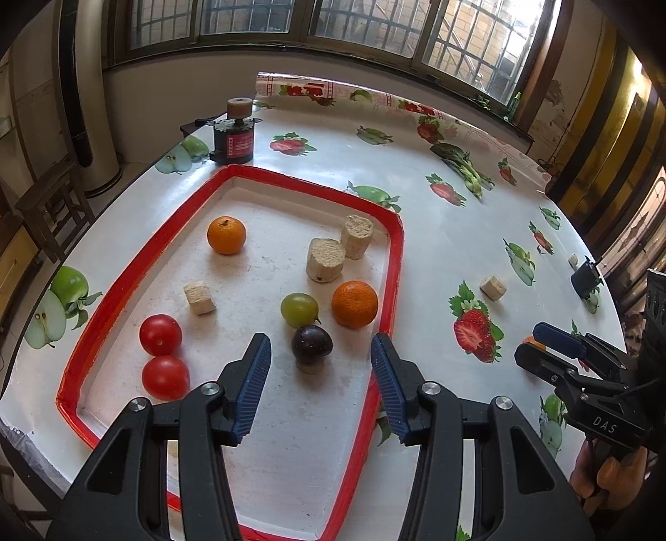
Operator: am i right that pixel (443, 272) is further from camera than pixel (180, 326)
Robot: yes
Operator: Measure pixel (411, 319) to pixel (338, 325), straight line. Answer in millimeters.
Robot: roughly 69 mm
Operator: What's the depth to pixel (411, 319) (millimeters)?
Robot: roughly 218 mm
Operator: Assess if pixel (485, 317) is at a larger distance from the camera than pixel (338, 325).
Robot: yes
